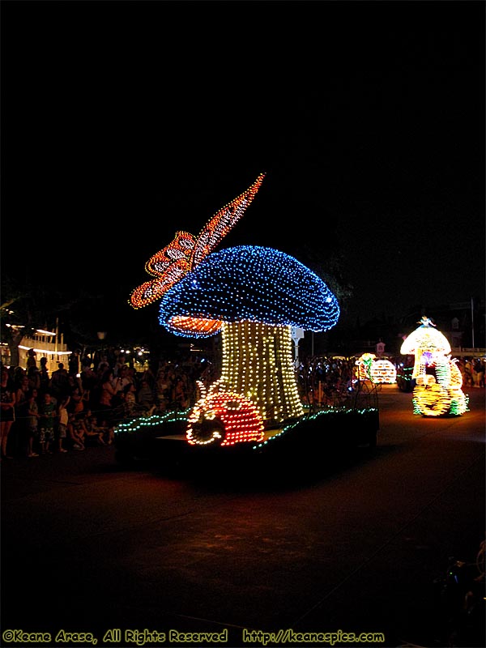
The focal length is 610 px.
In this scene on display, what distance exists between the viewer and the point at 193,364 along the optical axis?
24.2 m

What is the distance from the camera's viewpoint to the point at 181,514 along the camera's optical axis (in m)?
7.20

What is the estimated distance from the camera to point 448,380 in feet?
61.9

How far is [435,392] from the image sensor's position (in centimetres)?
1938

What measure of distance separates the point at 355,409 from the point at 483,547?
8900 millimetres

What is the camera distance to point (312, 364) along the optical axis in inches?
936

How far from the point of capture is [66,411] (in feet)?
40.9

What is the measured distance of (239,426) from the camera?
952cm

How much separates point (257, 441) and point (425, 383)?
1187 centimetres

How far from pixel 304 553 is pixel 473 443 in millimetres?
8809

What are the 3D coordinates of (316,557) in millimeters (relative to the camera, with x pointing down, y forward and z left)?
(2123, 5559, -666)

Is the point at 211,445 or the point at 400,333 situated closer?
the point at 211,445

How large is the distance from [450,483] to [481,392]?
82.9 feet

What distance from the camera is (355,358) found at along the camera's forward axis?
132 feet

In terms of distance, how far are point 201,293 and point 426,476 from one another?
4.64m

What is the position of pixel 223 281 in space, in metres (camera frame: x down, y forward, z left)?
(-0.71, 10.26, 0.33)

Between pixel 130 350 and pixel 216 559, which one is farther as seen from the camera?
pixel 130 350

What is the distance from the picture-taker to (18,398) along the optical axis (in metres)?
11.7

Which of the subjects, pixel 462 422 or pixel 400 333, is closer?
pixel 462 422

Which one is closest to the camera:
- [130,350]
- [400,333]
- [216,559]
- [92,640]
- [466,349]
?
[92,640]

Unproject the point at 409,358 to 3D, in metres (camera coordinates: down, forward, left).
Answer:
(2.44, 43.44, -11.82)

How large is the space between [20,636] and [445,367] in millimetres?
16099

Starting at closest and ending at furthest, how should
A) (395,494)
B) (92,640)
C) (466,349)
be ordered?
(92,640), (395,494), (466,349)
